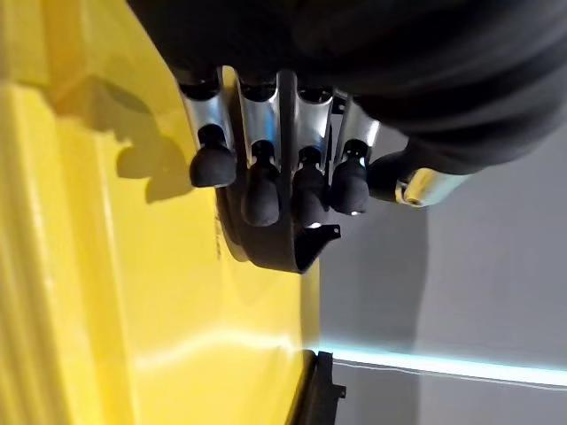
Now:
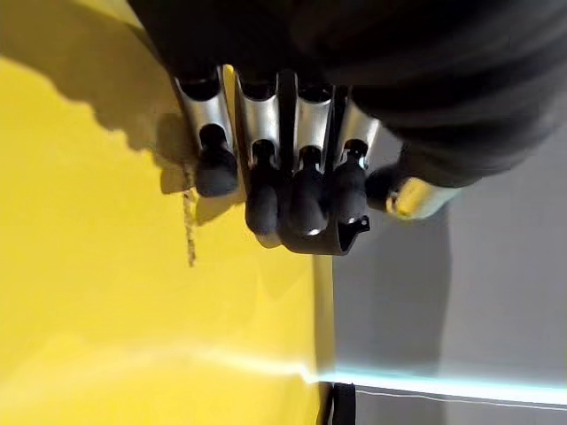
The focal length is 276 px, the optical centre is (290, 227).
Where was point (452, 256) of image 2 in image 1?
[431, 247]
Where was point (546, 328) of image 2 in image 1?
[510, 314]
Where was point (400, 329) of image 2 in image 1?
[381, 311]
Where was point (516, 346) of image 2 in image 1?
[483, 329]
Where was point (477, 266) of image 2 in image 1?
[453, 257]
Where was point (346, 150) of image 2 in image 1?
on the gripper
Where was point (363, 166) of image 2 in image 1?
on the gripper
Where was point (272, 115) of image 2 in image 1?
moved
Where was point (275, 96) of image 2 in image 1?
on the gripper
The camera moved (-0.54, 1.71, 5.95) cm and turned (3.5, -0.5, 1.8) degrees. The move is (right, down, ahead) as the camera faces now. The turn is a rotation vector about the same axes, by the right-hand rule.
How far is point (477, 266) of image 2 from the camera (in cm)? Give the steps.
Same point in image 1: (453, 257)
Lens distortion: small
With the camera's turn undone = (453, 257) rotated by (-3.5, 0.5, -1.8) degrees = (459, 269)
Disparity in x = 459 − 477 = -18 px
Pixels from centre = 459 − 290 = 169 px
Depth = (focal length × move right − pixels from centre × move ahead) / disparity = (276 × (-0.54) − 169 × 5.95) / (-18) = (-149.04 − 1005.55) / (-18) = -1154.59 / (-18) = 64.1 cm
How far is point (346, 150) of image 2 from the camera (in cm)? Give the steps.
Same point in image 1: it moves with the camera, so can't triangulate
Estimated depth ≈ 11.8 cm
